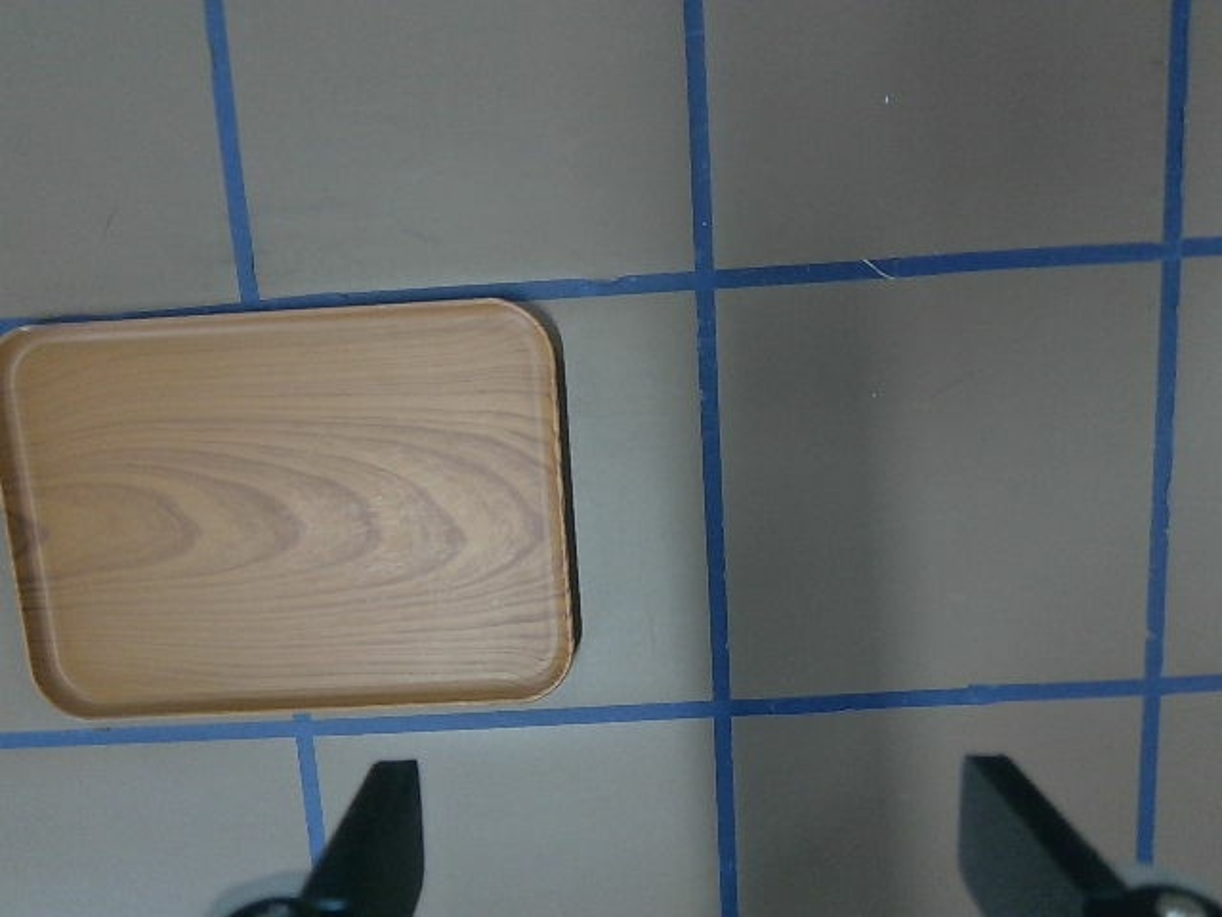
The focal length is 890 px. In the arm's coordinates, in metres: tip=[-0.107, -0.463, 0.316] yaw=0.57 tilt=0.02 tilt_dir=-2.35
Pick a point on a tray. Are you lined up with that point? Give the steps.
Tray: at (273, 511)
Going straight down, the gripper lands at: (654, 495)
Offset right in the picture: about -0.212 m
Offset up in the picture: about -0.004 m
Picture right, in the arm's axes = (cos(yaw), sin(yaw)) = (cos(0.57), sin(0.57)) = (0.842, 0.540)
Picture up, in the arm's axes = (-sin(yaw), cos(yaw)) = (-0.540, 0.842)
Move = offset right * picture right + offset up * picture up = -0.212 * (0.842, 0.540) + (-0.004) * (-0.540, 0.842) = (-0.176, -0.118) m
New position = tip + move = (-0.107, -0.463) + (-0.176, -0.118) = (-0.283, -0.581) m
Distance to move = sqrt((-0.176)^2 + (-0.118)^2) = 0.212 m
Lined up (within 0.02 m)? 0.212 >= 0.02, so no
